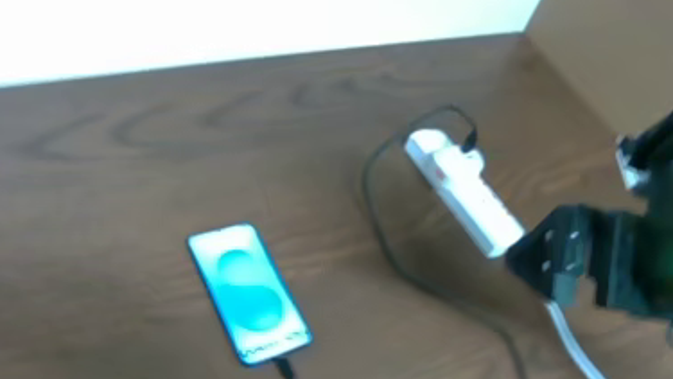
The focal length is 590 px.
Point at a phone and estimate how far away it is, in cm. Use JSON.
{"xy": [257, 308], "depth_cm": 59.0}
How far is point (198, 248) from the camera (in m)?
0.61
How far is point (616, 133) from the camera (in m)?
1.03
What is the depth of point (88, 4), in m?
0.63
